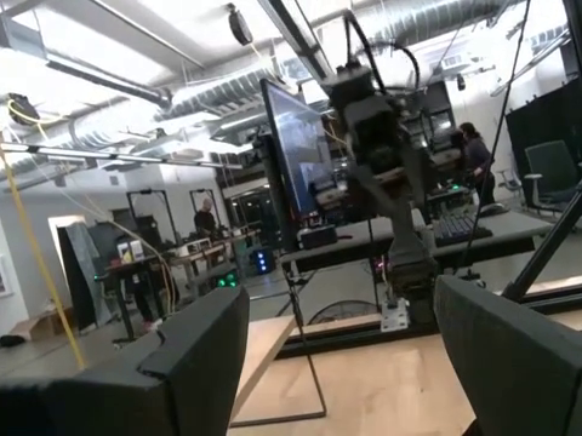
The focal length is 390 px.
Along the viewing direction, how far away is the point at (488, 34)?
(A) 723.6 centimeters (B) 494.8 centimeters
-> (B) 494.8 centimeters
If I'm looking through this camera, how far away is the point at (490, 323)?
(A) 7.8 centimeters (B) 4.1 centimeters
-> (A) 7.8 centimeters
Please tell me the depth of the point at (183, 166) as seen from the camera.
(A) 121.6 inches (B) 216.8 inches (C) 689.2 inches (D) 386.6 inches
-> (B) 216.8 inches
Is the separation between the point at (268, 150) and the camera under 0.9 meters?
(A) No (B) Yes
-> (A) No
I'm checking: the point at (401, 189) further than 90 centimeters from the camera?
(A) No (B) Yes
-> (A) No
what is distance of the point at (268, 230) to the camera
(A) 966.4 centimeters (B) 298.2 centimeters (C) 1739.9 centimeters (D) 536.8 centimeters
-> (D) 536.8 centimeters
